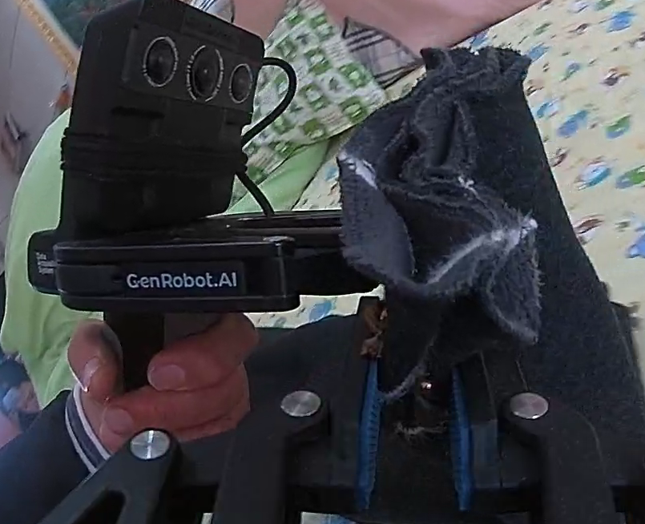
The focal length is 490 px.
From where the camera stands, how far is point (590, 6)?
44.1cm

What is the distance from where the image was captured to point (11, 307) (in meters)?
0.830

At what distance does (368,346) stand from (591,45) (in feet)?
1.481

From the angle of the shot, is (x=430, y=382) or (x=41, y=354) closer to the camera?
(x=430, y=382)

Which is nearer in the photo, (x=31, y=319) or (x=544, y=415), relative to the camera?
(x=544, y=415)

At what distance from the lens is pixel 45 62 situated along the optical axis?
173.3 centimetres

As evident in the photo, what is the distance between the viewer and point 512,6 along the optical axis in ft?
1.821

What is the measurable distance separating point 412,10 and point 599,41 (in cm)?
32.1

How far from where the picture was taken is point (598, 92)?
35.9 centimetres

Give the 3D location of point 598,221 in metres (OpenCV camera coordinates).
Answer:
(0.163, -0.020, 0.261)

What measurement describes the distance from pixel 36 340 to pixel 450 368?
96.7 cm

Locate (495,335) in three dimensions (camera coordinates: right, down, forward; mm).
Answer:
(33, 15, 90)

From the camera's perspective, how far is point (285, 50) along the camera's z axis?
0.743m

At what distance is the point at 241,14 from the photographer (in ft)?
2.598

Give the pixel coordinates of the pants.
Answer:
(456, 199)

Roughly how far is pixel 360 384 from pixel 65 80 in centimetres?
209.2

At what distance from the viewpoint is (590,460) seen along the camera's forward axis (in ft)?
0.209

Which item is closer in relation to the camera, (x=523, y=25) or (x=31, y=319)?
(x=523, y=25)
